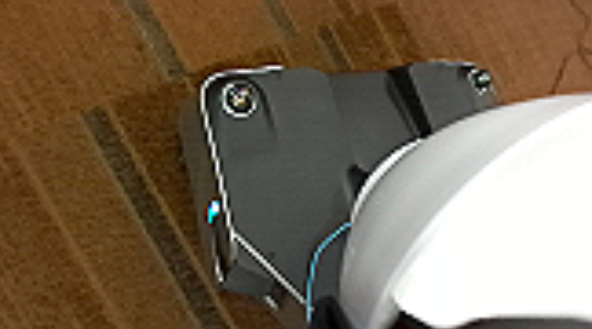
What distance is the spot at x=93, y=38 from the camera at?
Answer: 700 mm.
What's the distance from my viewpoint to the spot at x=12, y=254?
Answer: 586 mm.
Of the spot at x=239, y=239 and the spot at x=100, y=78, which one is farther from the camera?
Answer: The spot at x=100, y=78.
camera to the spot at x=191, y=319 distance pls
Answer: 671 mm.
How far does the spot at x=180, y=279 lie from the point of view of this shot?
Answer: 676 mm.
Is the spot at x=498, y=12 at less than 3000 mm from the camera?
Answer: Yes.
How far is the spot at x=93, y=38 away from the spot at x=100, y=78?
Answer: 90 mm.
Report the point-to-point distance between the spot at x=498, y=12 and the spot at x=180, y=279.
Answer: 1470 mm.
